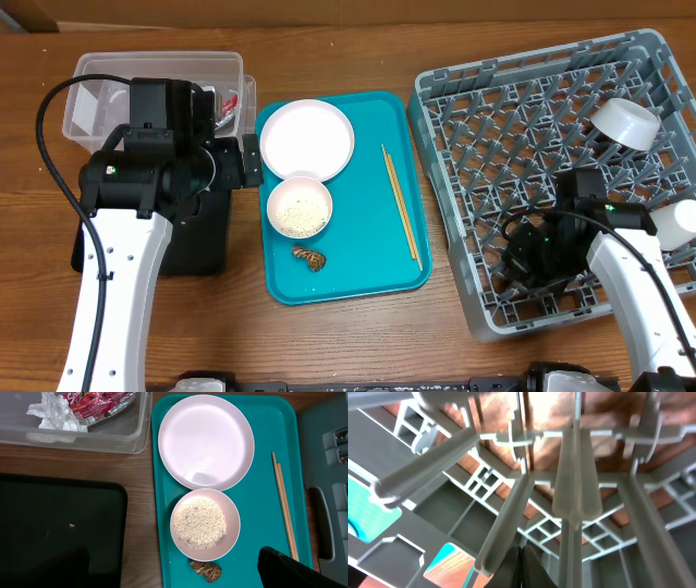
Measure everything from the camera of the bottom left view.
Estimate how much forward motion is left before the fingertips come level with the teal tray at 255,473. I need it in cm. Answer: About 27.3cm along the axis.
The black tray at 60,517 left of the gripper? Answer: yes
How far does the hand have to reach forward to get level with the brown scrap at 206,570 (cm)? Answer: That'd be 14.2cm.
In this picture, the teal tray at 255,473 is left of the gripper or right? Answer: Right for the teal tray at 255,473.
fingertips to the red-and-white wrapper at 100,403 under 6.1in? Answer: no
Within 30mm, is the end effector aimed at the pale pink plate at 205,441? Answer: no
